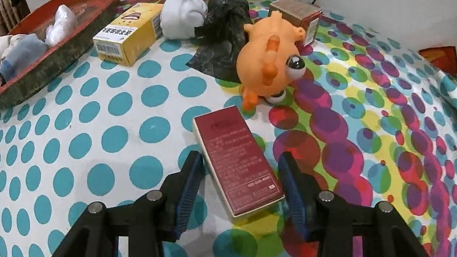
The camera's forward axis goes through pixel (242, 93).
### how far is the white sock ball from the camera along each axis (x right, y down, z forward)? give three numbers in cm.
(-5.4, -8.0, 18.3)

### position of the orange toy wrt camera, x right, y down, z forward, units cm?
(1.9, -2.5, 12.4)

